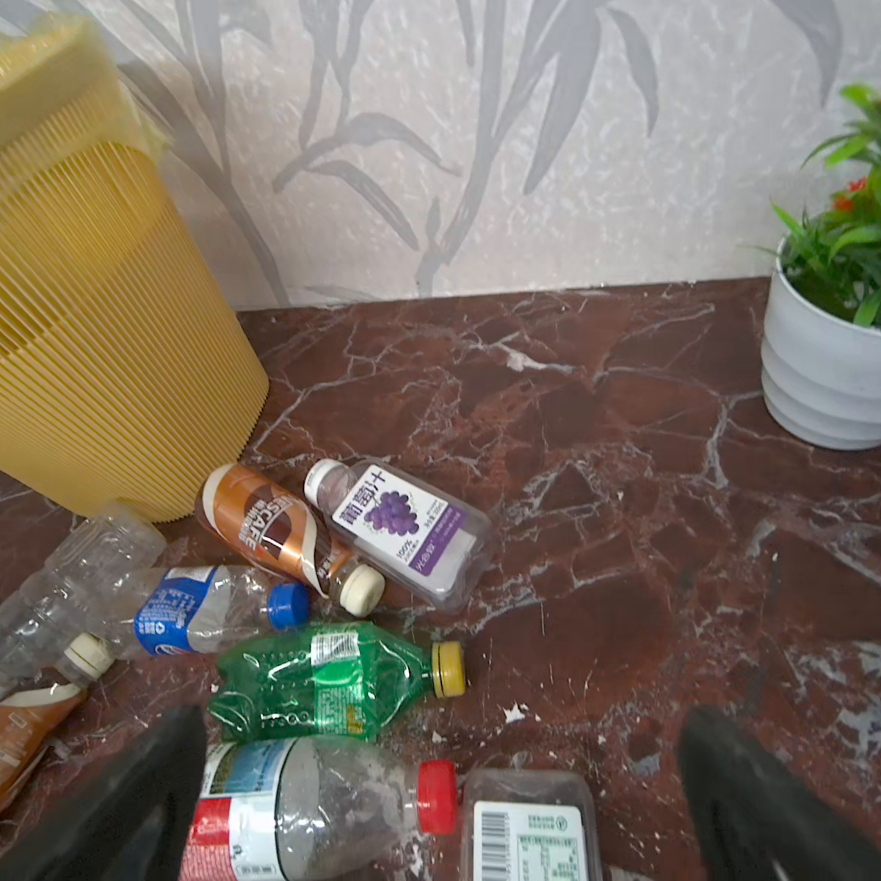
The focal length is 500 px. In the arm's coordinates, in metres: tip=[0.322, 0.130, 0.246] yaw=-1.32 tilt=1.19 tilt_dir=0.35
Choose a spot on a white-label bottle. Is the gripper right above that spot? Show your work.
White-label bottle: pixel (527, 832)
Spot straight below the gripper: (530, 828)
Offset right in the picture: about -0.001 m
Offset up in the picture: about -0.002 m
Picture right, in the arm's axes = (cos(yaw), sin(yaw)) = (cos(-1.32), sin(-1.32)) = (0.248, -0.969)
Picture up, in the arm's axes = (-sin(yaw), cos(yaw)) = (0.969, 0.248)
Move = offset right * picture right + offset up * picture up = -0.001 * (0.248, -0.969) + (-0.002) * (0.969, 0.248) = (-0.002, 0.000) m
Goal = tip + move = (0.322, 0.130) + (-0.002, 0.000) = (0.320, 0.130) m
Length of the move = sqrt((-0.002)^2 + 0.000^2) = 0.002 m
Lined up (within 0.02 m)? 0.002 < 0.02, so yes
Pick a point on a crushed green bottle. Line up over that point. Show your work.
Crushed green bottle: pixel (336, 680)
Spot straight below the gripper: (530, 828)
Offset right in the picture: about -0.112 m
Offset up in the picture: about 0.074 m
Picture right, in the arm's axes = (cos(yaw), sin(yaw)) = (cos(-1.32), sin(-1.32)) = (0.248, -0.969)
Picture up, in the arm's axes = (-sin(yaw), cos(yaw)) = (0.969, 0.248)
Move = offset right * picture right + offset up * picture up = -0.112 * (0.248, -0.969) + 0.074 * (0.969, 0.248) = (0.044, 0.127) m
Goal = tip + move = (0.322, 0.130) + (0.044, 0.127) = (0.366, 0.257) m
Length of the move = sqrt(0.044^2 + 0.127^2) = 0.134 m
Lined up before moving (within 0.02 m)? 0.134 >= 0.02, so no
